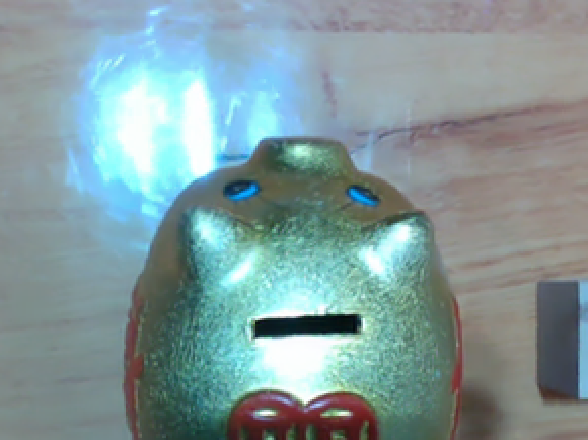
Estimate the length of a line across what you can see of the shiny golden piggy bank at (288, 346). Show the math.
Real span ≈ 12.2 cm
Endpoints: (126, 340), (460, 354)
Apparent span = sqrt((460 - 126)^2 + (354 - 340)^2) = 334 px
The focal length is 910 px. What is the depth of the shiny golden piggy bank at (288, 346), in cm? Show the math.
Distance = focal length * real span / apparent span = 910 * 12.2 / 334 = 33.2 cm
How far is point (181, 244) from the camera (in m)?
0.316
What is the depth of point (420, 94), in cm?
41.8
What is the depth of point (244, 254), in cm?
30.9
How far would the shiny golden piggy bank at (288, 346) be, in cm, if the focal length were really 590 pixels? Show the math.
Distance = focal length * real span / apparent span = 590 * 12.2 / 334 = 21.6 cm
